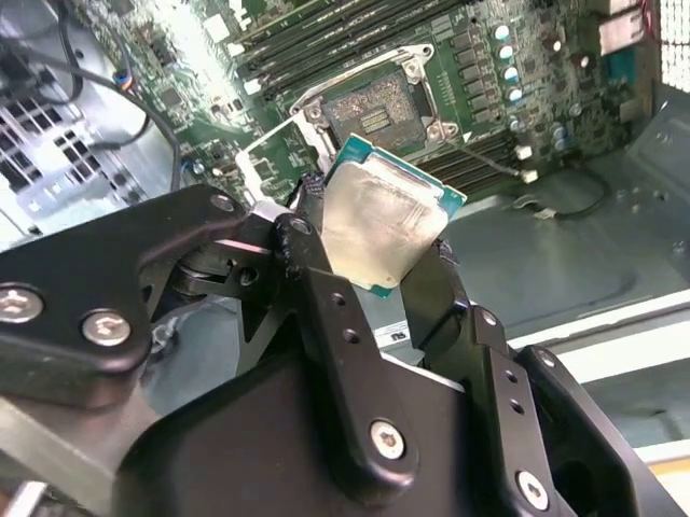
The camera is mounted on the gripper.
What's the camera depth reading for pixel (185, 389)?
Its depth is about 310 mm.
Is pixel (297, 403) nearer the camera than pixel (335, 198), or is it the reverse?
Pretty sure it's pixel (297, 403).
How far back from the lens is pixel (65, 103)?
About 310 mm.
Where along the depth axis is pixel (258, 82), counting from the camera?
About 270 mm from the camera.
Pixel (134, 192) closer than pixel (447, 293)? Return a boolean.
False
